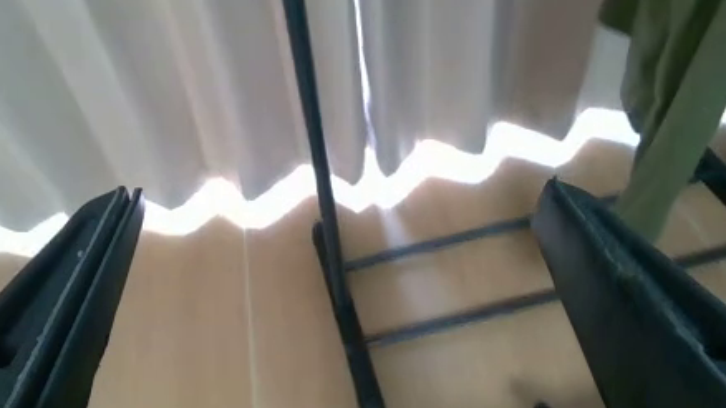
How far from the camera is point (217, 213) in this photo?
41.90 inches

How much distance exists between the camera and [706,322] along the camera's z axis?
0.14m

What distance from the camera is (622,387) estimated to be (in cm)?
15.7

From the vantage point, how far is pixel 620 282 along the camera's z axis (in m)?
0.16

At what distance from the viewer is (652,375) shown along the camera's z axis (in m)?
0.14

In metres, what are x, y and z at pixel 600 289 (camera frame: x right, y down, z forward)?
(0.072, 0.026, 0.172)

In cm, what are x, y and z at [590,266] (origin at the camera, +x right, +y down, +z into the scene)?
(7.2, 2.0, 17.9)

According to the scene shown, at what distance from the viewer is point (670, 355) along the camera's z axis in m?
0.14

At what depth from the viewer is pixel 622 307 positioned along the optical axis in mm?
161

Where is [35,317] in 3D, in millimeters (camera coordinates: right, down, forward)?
(-88, 30, 133)

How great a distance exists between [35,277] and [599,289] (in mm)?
169

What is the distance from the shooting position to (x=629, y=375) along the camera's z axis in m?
0.15

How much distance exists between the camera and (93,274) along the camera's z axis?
154 mm

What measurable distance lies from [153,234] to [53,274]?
3.148 feet
